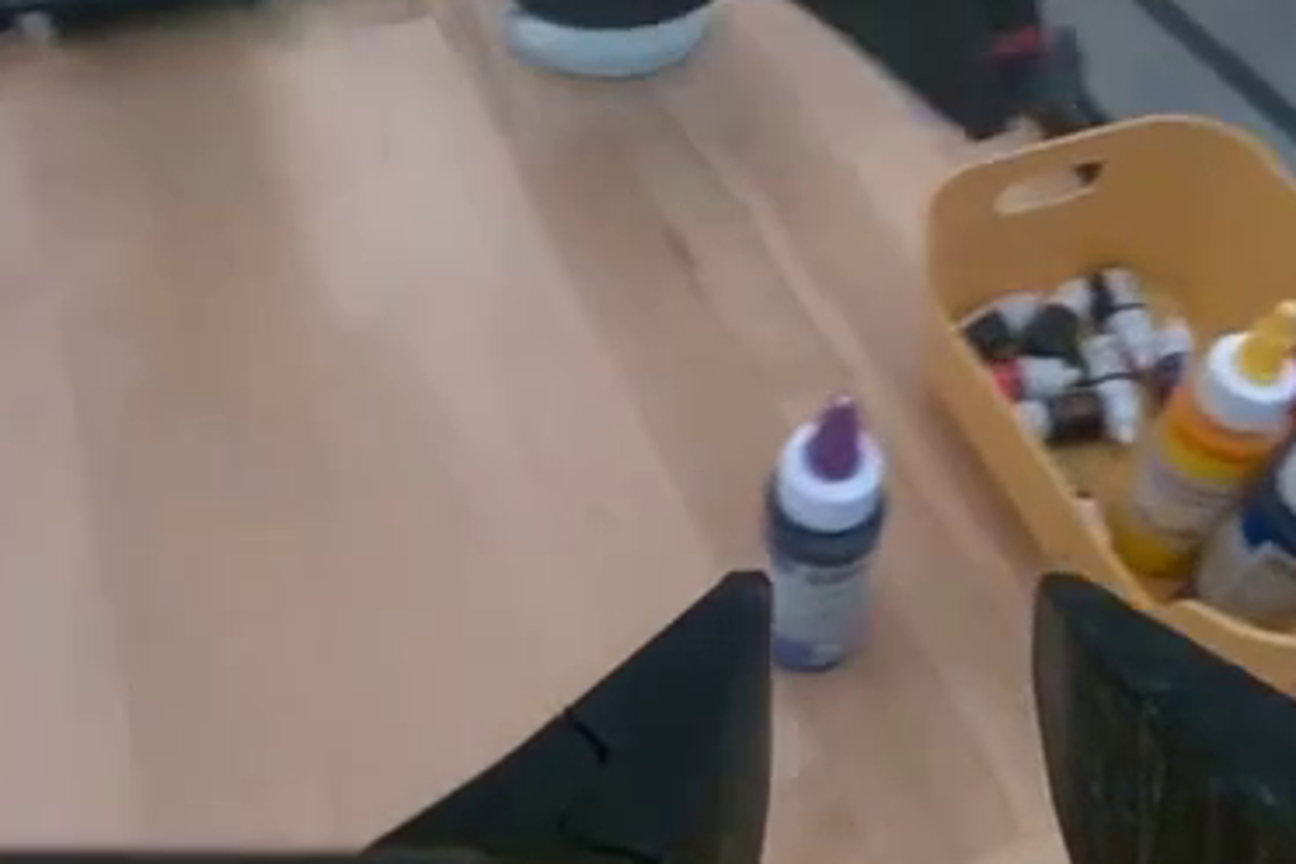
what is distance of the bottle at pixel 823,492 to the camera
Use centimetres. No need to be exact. around 30 cm
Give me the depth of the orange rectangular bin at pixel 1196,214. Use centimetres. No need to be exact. around 45 cm
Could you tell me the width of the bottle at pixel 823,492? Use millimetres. around 31 mm
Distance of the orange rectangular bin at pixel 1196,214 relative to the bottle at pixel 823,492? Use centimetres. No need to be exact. around 24 cm
